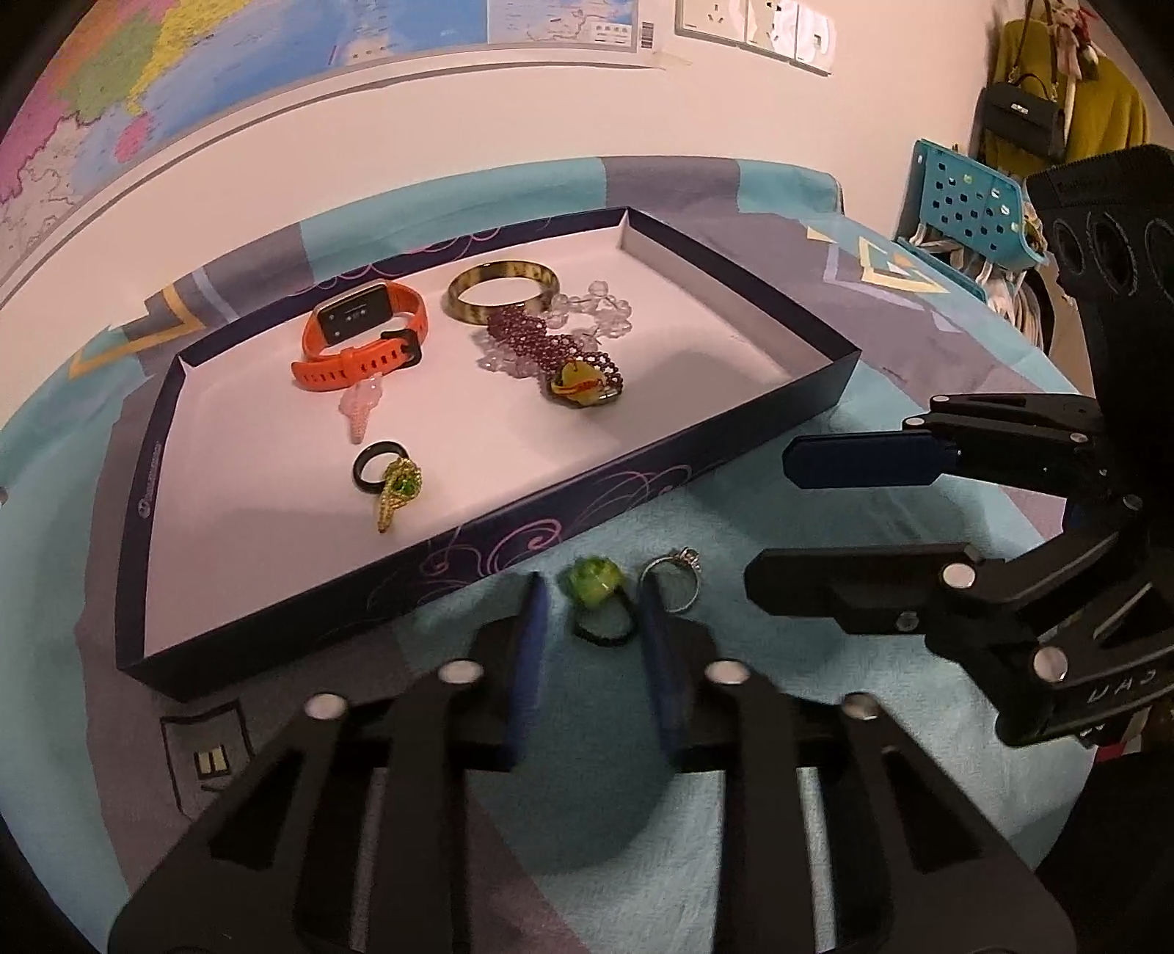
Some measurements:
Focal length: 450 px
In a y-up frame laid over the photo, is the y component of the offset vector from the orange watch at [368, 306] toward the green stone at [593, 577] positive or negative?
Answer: negative
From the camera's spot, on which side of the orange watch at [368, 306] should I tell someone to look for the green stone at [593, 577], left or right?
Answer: right
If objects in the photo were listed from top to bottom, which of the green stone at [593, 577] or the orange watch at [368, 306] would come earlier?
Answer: the orange watch
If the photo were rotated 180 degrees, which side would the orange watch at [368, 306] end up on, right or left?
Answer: right
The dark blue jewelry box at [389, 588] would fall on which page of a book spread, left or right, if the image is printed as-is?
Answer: left
